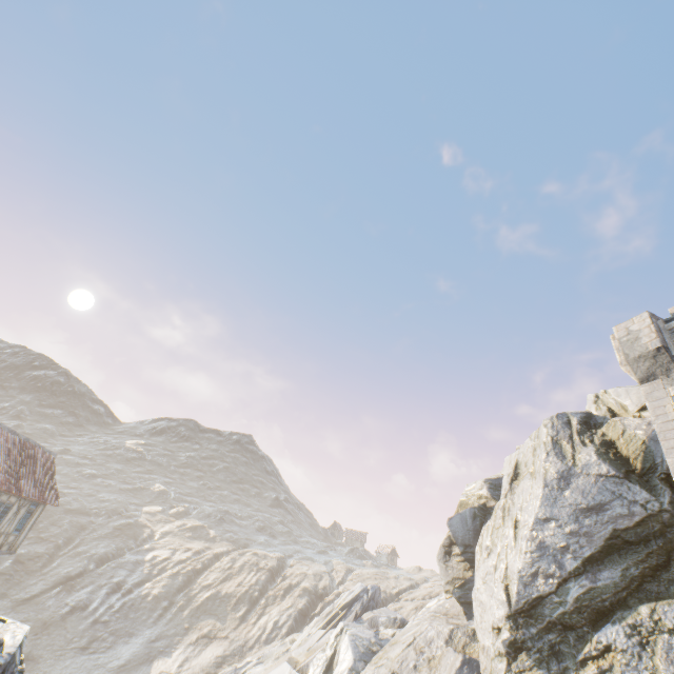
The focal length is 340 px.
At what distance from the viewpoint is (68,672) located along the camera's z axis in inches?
1098

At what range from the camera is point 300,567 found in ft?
171

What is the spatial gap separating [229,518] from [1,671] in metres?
72.4

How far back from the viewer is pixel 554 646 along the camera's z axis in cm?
1341

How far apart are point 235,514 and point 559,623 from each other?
75.6 m

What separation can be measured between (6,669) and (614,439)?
22769 millimetres

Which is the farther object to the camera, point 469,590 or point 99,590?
point 99,590

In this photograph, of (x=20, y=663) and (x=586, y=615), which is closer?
(x=20, y=663)

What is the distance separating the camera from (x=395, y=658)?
67.8ft

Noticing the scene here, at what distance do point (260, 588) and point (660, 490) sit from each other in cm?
4687

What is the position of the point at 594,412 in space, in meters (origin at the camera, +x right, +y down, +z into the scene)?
(15.08, 4.41, 19.73)

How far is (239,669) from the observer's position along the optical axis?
3006 cm

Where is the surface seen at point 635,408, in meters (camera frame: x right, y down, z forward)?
(15.27, 3.64, 17.23)

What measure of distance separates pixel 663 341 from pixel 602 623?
11.2 m

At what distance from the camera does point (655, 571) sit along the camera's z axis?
42.5 feet

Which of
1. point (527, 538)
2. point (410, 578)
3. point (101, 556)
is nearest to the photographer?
point (527, 538)

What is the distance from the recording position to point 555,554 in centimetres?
1456

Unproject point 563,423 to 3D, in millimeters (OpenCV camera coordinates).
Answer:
(12543, 4802, 18625)

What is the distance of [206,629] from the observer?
118 feet

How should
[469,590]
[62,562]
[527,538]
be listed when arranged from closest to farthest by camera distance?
1. [527,538]
2. [469,590]
3. [62,562]

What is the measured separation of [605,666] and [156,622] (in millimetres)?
41478

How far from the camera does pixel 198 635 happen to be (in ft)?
115

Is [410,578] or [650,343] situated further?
[410,578]
